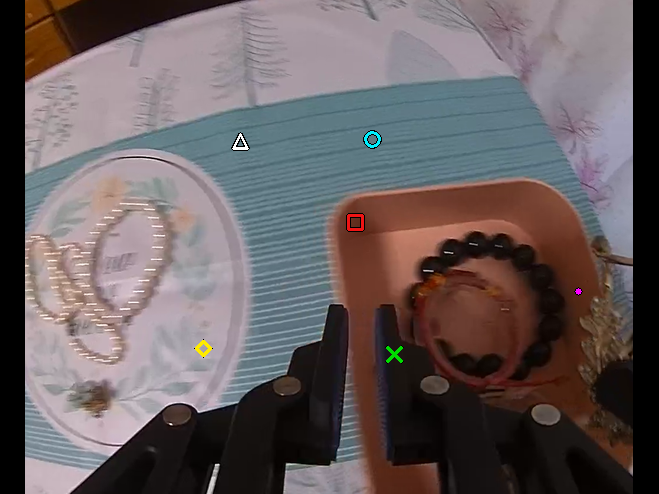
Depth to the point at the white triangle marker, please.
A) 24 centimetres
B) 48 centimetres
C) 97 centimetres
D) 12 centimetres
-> A
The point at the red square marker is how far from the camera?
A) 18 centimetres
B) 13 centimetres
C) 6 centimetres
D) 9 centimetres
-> A
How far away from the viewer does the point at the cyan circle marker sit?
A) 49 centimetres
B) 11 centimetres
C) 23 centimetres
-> C
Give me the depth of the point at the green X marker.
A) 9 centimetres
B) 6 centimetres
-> A
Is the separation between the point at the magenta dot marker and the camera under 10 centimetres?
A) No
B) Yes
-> A
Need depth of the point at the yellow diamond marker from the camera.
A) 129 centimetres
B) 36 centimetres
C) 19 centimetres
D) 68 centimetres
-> C
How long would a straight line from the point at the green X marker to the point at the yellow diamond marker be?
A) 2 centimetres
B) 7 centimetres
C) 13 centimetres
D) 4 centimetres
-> C
